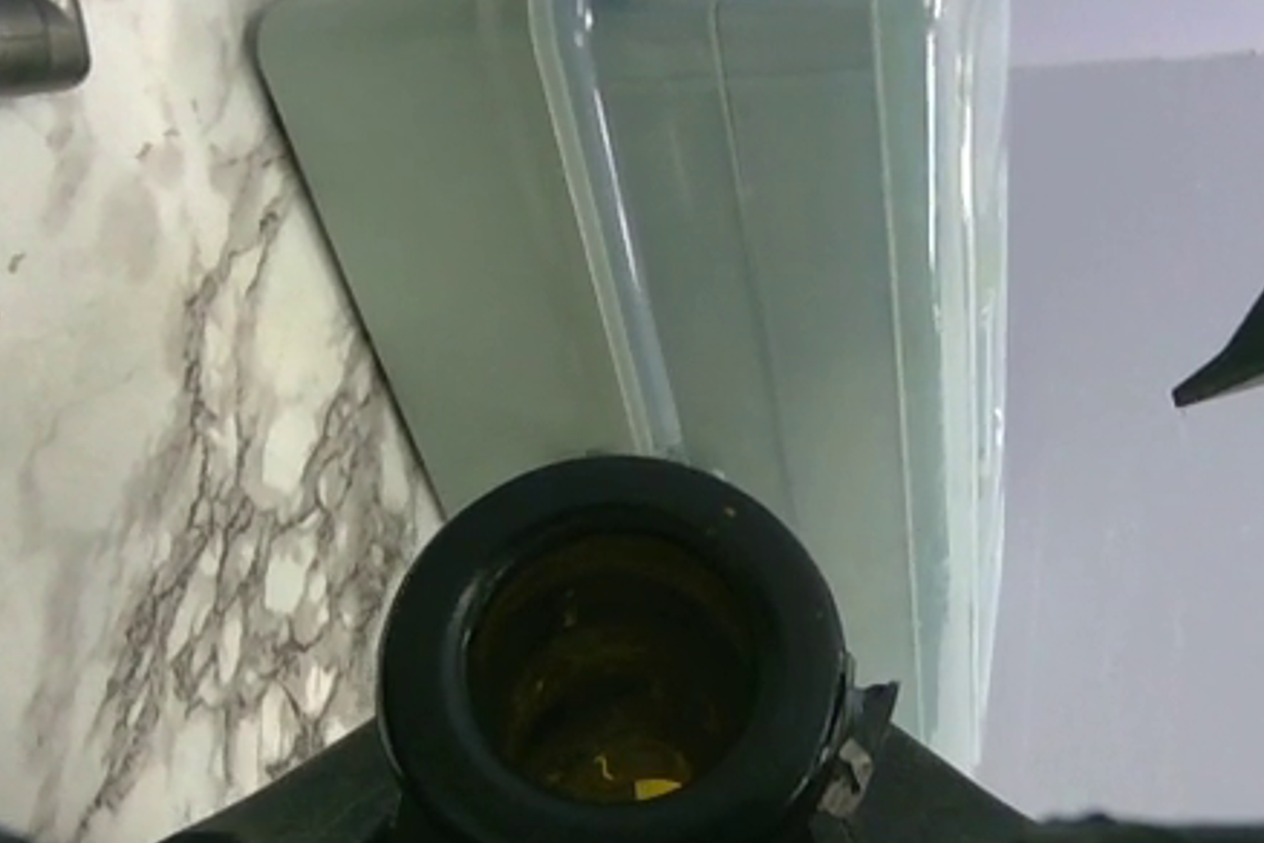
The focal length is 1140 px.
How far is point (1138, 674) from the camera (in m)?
0.64
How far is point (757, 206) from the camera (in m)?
0.34
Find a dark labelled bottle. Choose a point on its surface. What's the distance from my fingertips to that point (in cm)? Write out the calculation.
Where the fingertips would meet: pixel (653, 627), depth ≈ 14.9 cm
Dark labelled bottle: pixel (578, 622), depth ≈ 8.5 cm
Ahead = object depth − fingertip depth = 8.5 − 14.9 = -6.4 cm
Right of the fingertips ≈ -0.3 cm
Down from the fingertips ≈ -0.9 cm
Distance = √(ahead² + right² + down²) = √((-6.4)² + (-0.3)² + (-0.9)²) = 6.5 cm
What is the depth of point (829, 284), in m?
0.34
